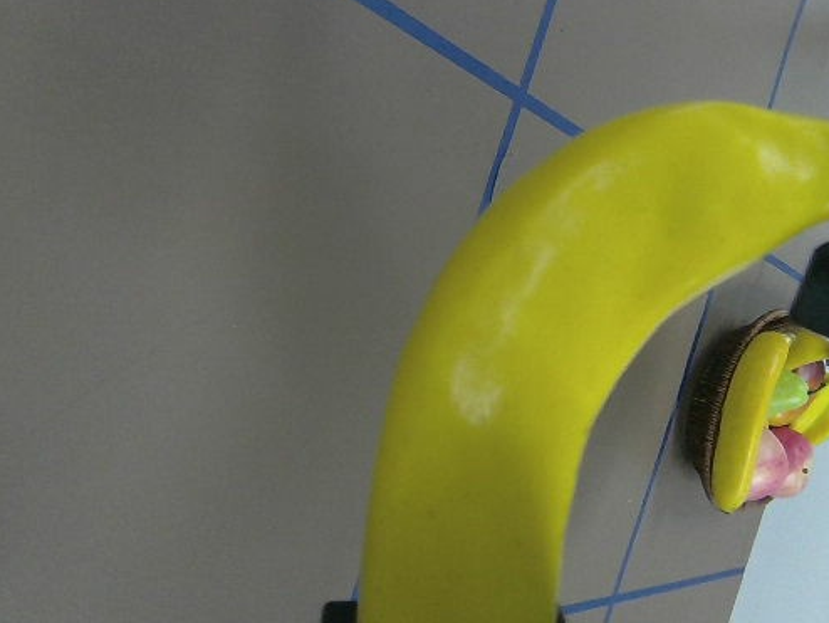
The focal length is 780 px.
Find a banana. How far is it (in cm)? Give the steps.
Location: (672, 195)
Opposite edges: (360, 593), (789, 116)
Size in the image = √((789 - 360)² + (593 - 116)²) = 642 px
Actual size ≈ 12.2 cm
Distance from the camera = focal length × actual size / size in the image = 780 × 12.2 / 642 = 14.8 cm
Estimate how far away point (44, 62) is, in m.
0.309
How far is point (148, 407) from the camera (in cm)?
37.4
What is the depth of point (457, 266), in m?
0.146
